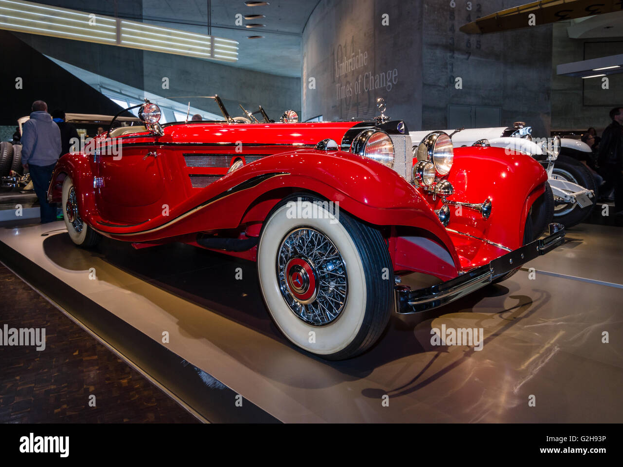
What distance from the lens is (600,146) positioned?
21.3 feet

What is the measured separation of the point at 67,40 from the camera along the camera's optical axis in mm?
10313

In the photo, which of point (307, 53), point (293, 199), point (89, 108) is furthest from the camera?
point (307, 53)

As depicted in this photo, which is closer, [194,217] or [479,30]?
[194,217]

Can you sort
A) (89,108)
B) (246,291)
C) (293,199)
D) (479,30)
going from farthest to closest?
(89,108), (479,30), (246,291), (293,199)

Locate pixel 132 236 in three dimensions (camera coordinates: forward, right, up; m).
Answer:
(3.05, -1.24, -0.02)

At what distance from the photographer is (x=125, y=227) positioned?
3.20 metres

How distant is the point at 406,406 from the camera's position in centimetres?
156

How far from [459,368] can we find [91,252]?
3463mm

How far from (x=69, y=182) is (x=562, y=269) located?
4.46 meters

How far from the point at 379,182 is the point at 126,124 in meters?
5.82

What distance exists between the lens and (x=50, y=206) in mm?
5662

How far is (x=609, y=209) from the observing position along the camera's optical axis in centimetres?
666

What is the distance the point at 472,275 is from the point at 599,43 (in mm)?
19800

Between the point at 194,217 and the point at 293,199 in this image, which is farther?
the point at 194,217

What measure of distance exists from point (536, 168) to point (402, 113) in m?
5.74

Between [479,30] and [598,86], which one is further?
[598,86]

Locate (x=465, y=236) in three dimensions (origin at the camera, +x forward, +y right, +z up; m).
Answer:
(2.66, 0.93, -0.02)

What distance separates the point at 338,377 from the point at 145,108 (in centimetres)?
233

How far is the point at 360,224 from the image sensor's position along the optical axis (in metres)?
1.82

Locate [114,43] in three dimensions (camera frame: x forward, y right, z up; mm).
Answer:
(8417, -3748, 3605)

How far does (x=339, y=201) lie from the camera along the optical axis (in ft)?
5.68

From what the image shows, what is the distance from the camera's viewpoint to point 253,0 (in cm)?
1107
